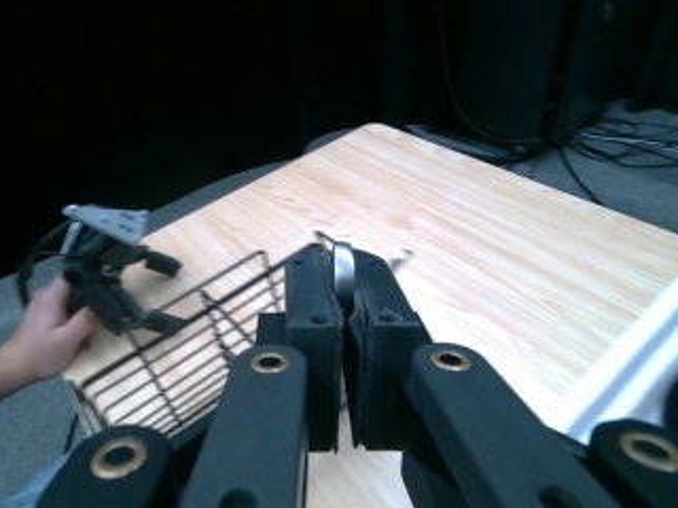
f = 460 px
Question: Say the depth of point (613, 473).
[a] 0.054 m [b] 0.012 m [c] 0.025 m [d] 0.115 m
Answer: a

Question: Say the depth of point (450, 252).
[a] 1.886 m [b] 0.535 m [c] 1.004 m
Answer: b

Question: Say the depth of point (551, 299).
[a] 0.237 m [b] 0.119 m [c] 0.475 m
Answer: c

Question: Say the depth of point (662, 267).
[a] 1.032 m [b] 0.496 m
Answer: b

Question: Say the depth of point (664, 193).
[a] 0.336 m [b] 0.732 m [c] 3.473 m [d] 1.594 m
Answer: d

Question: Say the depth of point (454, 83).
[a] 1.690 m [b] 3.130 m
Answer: a

